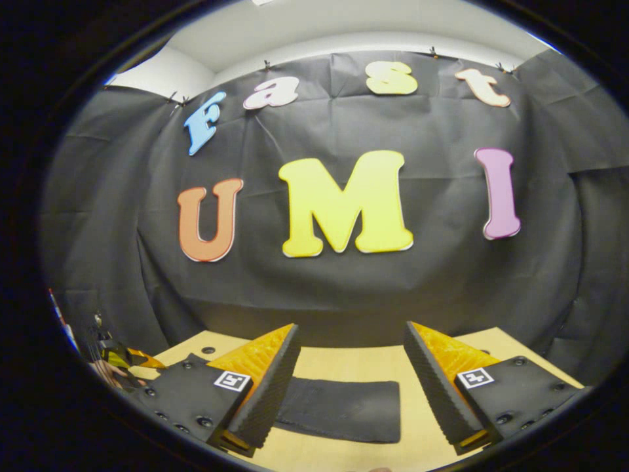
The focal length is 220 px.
camera to the spot at pixel <498, 134> distance pls
[A] 68.5 centimetres [B] 41.2 centimetres
=> B
Would you say the black cloth wall at <355, 289> lies more than 130 centimetres from where the camera is?
[A] No [B] Yes
=> A
How far off is the spot at pixel <214, 249> from whoever took this picture?
[A] 132.4 centimetres [B] 68.7 centimetres [C] 18.5 centimetres [D] 35.6 centimetres
=> B
So how far away from us is the spot at pixel <357, 134> in this picture?
[A] 55.4 centimetres [B] 28.4 centimetres
=> A
